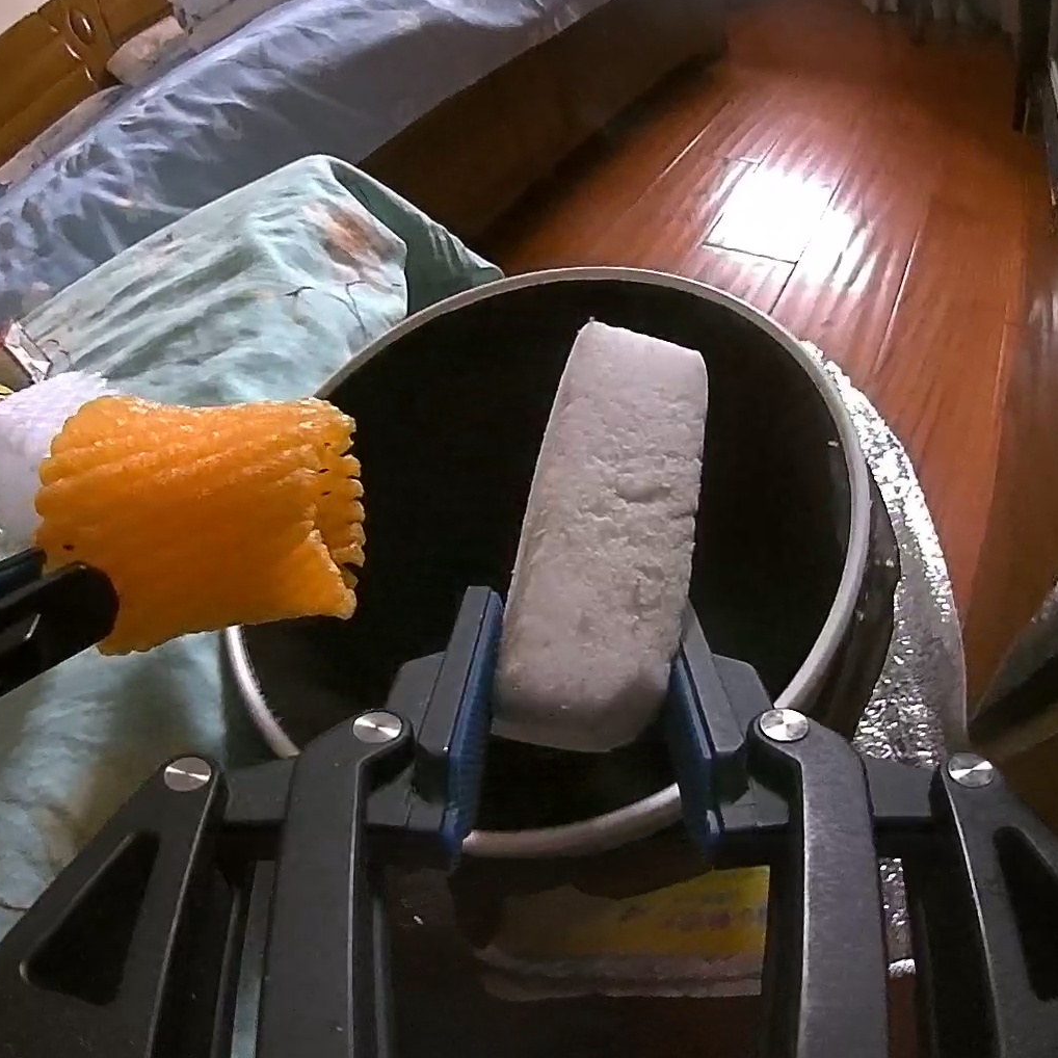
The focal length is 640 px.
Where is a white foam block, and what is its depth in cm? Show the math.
Position in the image: (616, 518)
Edge pixels: (522, 524), (693, 560)
Size in the image = √((693 - 522)² + (560 - 524)²) = 175 px
Physical size ≈ 2.9 cm
Depth = focal length × physical size / size in the image = 640 × 2.9 / 175 = 10.6 cm
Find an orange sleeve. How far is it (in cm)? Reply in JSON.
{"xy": [201, 518], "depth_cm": 11.7}
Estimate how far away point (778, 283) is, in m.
0.895
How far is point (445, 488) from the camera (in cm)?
27.1
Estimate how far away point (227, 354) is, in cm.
24.1
